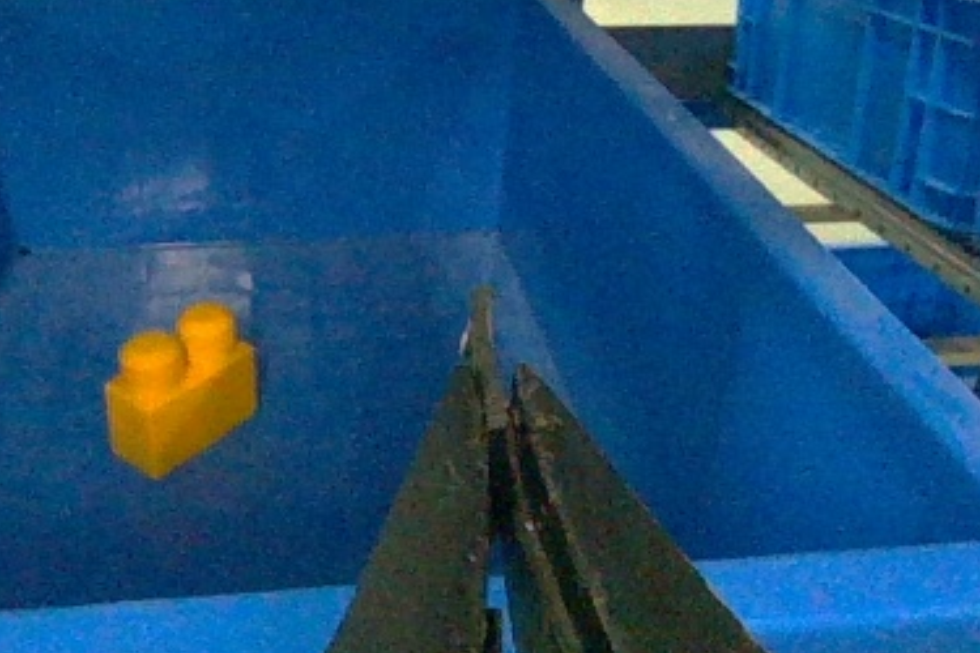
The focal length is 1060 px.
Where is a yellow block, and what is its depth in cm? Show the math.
Location: (186, 385)
Edges: (110, 430), (247, 344)
Size in pixels = √((247 - 110)² + (430 - 344)²) = 162 px
Actual size ≈ 7.2 cm
Distance from the camera = focal length × actual size / size in pixels = 1060 × 7.2 / 162 = 47.1 cm
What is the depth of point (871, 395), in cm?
25.6
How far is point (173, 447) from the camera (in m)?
0.472
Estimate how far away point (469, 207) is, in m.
0.671
